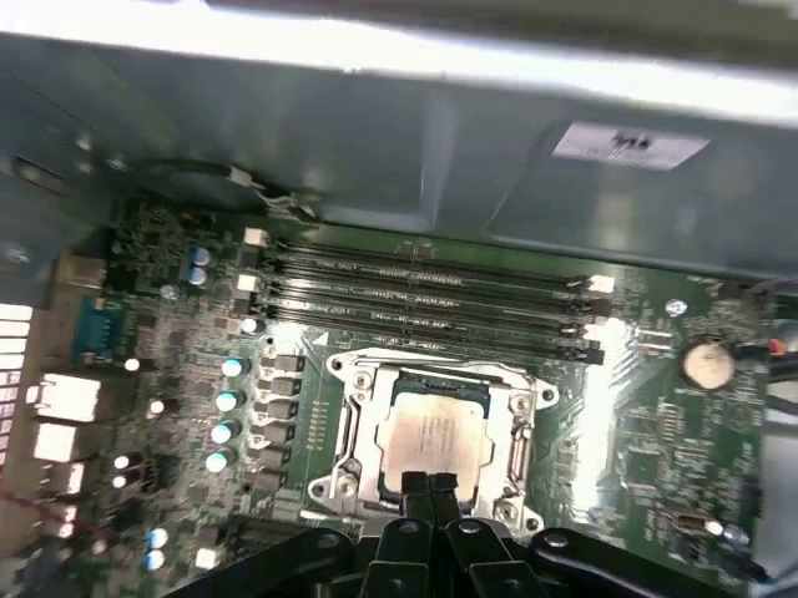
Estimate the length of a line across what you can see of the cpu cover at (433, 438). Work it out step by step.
Actual span ≈ 8.3 cm
Opposite edges: (338, 428), (531, 450)
Span in pixels = √((531 - 338)² + (450 - 428)²) = 194 px
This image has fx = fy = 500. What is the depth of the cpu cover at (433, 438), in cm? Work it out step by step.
Depth = focal length × actual span / span in pixels = 500 × 8.3 / 194 = 21.4 cm
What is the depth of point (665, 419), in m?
0.216
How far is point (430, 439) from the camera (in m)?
0.211
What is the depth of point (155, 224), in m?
0.230
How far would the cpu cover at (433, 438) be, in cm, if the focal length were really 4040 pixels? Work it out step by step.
Depth = focal length × actual span / span in pixels = 4040 × 8.3 / 194 = 172.8 cm
